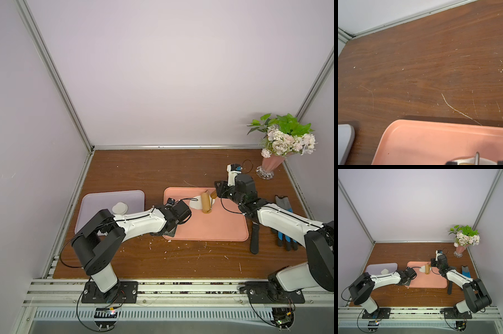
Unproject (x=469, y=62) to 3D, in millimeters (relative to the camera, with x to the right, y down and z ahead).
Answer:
(99, -39, 309)

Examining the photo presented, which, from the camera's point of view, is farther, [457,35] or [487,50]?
[457,35]

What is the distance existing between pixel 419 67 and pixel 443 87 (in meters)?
0.101

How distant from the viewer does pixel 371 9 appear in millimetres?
600

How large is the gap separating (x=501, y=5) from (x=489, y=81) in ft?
0.627

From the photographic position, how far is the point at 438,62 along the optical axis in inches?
14.49

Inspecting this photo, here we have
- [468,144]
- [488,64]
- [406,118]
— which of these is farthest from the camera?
[406,118]

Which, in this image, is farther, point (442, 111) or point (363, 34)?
point (363, 34)

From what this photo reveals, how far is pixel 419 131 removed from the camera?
1.001ft

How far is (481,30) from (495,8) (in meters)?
0.066

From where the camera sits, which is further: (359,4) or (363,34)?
(363,34)

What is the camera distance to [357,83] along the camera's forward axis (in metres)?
0.545

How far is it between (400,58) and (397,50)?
40 millimetres

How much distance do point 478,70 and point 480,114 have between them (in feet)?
0.274

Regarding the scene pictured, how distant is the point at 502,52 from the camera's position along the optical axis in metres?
0.268

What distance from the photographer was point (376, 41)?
0.617 metres

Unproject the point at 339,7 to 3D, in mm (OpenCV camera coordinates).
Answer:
(-260, -238, 651)

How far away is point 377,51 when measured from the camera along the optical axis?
576 millimetres

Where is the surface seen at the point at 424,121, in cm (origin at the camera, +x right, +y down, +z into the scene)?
(1.0, 6.7, 29.9)

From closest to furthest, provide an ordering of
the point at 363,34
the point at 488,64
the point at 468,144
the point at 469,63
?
the point at 468,144 → the point at 488,64 → the point at 469,63 → the point at 363,34

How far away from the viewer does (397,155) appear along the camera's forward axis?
30.9 cm

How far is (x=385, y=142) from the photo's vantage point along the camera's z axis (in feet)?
1.128

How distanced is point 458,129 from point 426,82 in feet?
0.450
